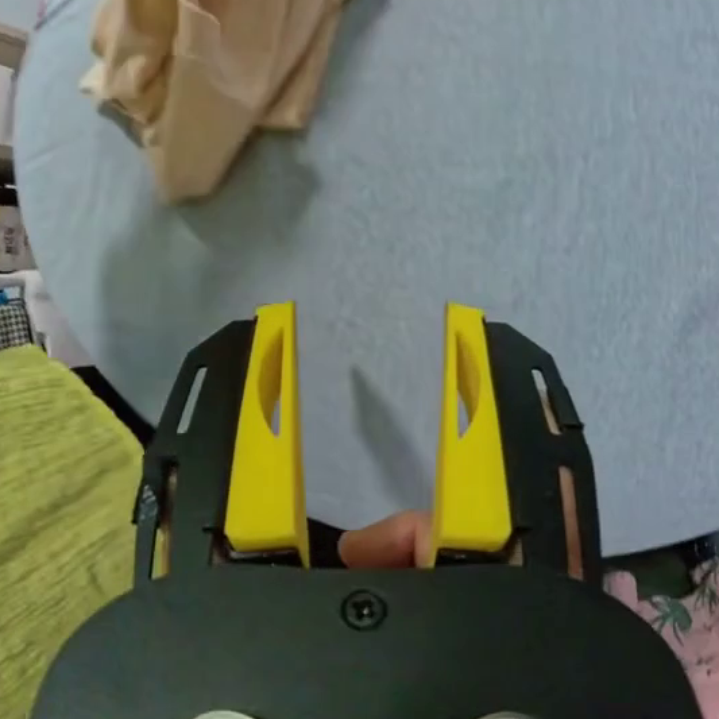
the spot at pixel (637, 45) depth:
161 millimeters.
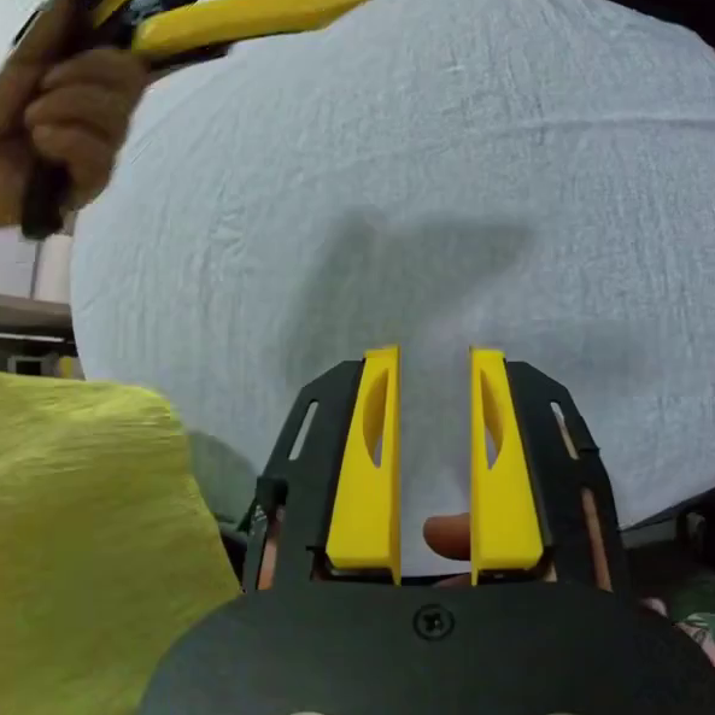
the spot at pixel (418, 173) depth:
274 millimeters.
